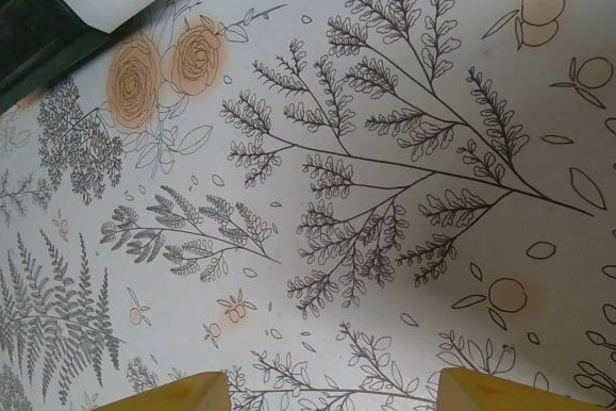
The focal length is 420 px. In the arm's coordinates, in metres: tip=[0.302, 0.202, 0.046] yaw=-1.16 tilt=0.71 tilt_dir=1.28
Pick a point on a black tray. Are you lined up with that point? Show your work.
Black tray: at (28, 39)
Where the gripper would land if it went straight down: (395, 351)
Offset right in the picture ≈ -0.129 m
Offset up in the picture ≈ 0.109 m
Picture right, in the arm's axes = (cos(yaw), sin(yaw)) = (cos(-1.16), sin(-1.16)) = (0.399, -0.917)
Picture up, in the arm's axes = (-sin(yaw), cos(yaw)) = (0.917, 0.399)
Move = offset right × picture right + offset up × picture up = -0.129 × (0.399, -0.917) + 0.109 × (0.917, 0.399) = (0.048, 0.162) m
Goal = tip + move = (0.302, 0.202) + (0.048, 0.162) = (0.350, 0.364) m
Distance to move = √(0.048² + 0.162²) = 0.169 m
Lined up (within 0.02 m)? 0.169 ≥ 0.02, so no
